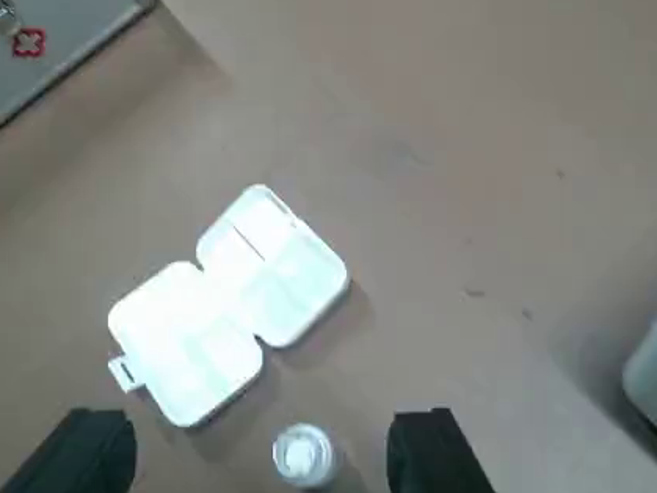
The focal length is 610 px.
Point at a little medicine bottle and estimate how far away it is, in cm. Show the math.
Position in the image: (301, 454)
Edge pixels: (305, 424), (305, 489)
Apparent size = 489 - 424 = 65 px
Actual size ≈ 3.6 cm
Distance = focal length × actual size / apparent size = 610 × 3.6 / 65 = 33.8 cm
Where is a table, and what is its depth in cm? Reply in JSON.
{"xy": [500, 85], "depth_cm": 46.0}
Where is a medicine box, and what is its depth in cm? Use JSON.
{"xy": [226, 303], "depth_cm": 42.9}
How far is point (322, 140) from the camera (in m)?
0.483
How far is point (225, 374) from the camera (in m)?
0.406
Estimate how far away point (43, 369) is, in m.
0.464
